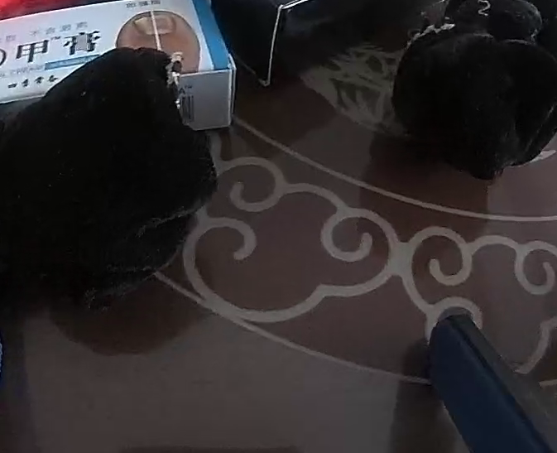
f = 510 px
Q1. As seen in the photo, which lies farther from the camera: point (370, 294) or point (491, 439)?
1: point (491, 439) 2: point (370, 294)
A1. 2: point (370, 294)

Q2. closer one? point (415, 3) / point (472, 198)
1: point (472, 198) 2: point (415, 3)
A2. 1: point (472, 198)

Q3. How far off is point (96, 340) from whoever took this picture?
1: 116 mm 2: 214 mm
A3. 1: 116 mm

Q4. Measure the straight-line distance from point (472, 198) to point (415, 3).
1: 46 mm 2: 86 mm
A4. 2: 86 mm

Q5. How far apart are point (370, 294) and point (491, 439) in real space, point to point?
1: 26 mm 2: 54 mm
A5. 2: 54 mm

Q6. Find the depth of point (156, 40).
1: 133 mm 2: 227 mm 3: 77 mm
A6. 1: 133 mm

